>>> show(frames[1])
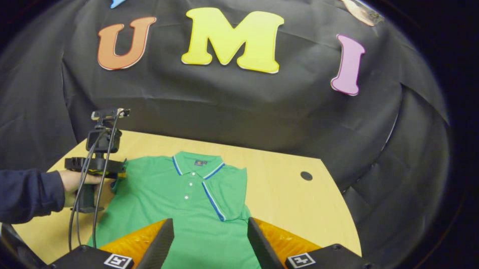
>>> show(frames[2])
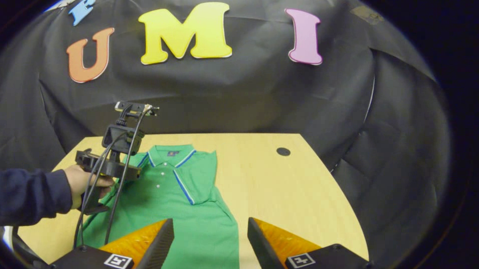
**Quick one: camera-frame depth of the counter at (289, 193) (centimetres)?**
41 centimeters.

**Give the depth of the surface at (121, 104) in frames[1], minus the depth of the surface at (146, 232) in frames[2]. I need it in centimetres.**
49 centimeters.

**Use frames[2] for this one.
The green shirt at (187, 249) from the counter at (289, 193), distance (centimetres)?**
31 centimeters.

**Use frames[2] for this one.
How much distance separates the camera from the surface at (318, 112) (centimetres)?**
69 centimeters.

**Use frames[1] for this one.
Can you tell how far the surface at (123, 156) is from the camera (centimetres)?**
47 centimeters.

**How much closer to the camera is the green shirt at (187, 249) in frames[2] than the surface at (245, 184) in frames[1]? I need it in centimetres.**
24 centimeters.

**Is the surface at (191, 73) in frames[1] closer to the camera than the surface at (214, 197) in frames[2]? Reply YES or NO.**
NO.

